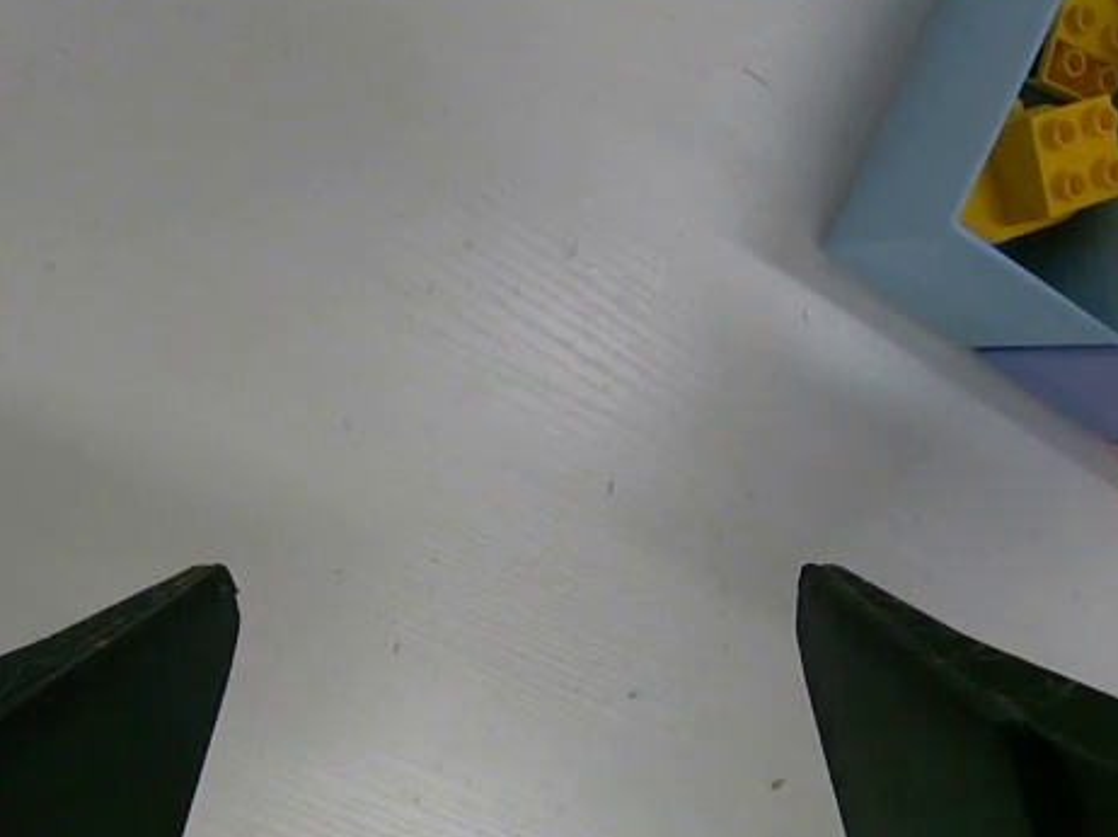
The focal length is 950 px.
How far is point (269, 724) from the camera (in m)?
0.301
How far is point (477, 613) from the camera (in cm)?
31.5
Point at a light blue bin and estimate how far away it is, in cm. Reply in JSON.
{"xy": [903, 238], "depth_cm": 28.4}
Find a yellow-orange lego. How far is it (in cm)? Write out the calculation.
Position in the image: (1058, 165)
Opposite edges: (1049, 108), (1068, 213)
Apparent size = sqrt((1068 - 1049)**2 + (213 - 108)**2) = 107 px
Real size ~ 3.2 cm
Depth = focal length * real size / apparent size = 950 * 3.2 / 107 = 28.4 cm
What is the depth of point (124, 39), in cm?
26.7
